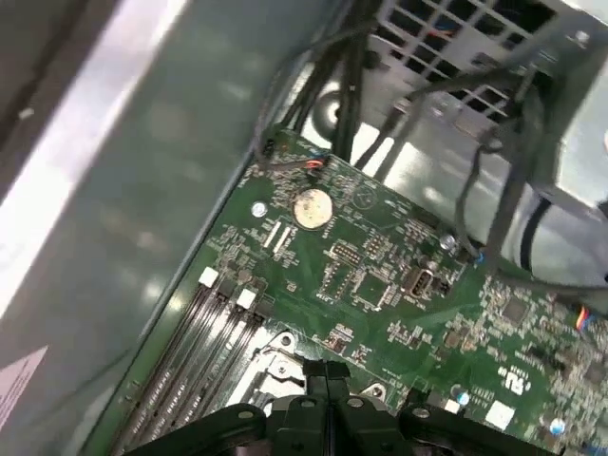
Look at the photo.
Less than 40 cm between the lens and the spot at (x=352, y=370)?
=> Yes
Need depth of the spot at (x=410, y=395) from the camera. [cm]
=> About 20.1 cm
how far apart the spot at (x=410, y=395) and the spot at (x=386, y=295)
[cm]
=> About 5.5 cm
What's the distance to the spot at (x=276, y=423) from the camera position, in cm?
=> About 9.9 cm
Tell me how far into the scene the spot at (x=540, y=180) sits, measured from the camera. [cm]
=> About 12.5 cm
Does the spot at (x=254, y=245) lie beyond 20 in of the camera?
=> No
